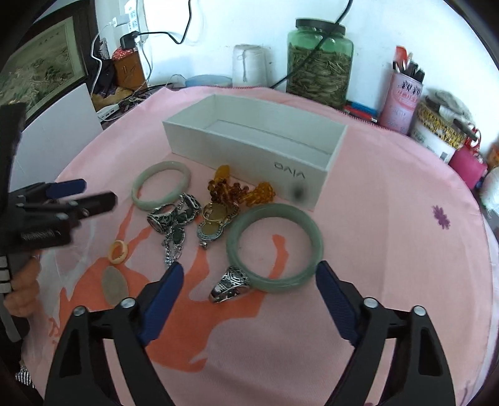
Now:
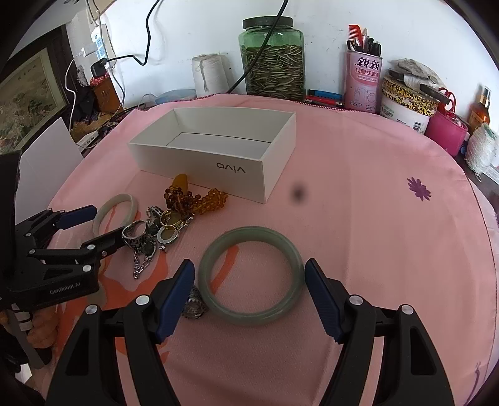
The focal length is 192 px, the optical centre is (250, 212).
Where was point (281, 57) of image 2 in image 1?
[331, 64]
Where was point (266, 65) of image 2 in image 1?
[314, 69]
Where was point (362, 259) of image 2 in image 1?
[394, 276]
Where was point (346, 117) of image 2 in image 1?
[384, 136]
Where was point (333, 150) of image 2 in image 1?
[372, 167]
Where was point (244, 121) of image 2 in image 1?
[292, 122]
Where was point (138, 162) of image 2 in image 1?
[171, 144]
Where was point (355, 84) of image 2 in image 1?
[394, 105]
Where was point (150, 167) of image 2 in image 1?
[185, 151]
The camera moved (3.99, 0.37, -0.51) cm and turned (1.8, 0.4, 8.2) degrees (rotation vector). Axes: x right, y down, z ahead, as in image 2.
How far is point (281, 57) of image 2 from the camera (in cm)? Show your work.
In image 1: (331, 64)
Lens distortion: too large to triangulate
Estimated depth ≈ 22.1 cm
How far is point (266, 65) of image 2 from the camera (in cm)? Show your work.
In image 1: (314, 69)
Lens distortion: too large to triangulate
Estimated depth ≈ 24.2 cm
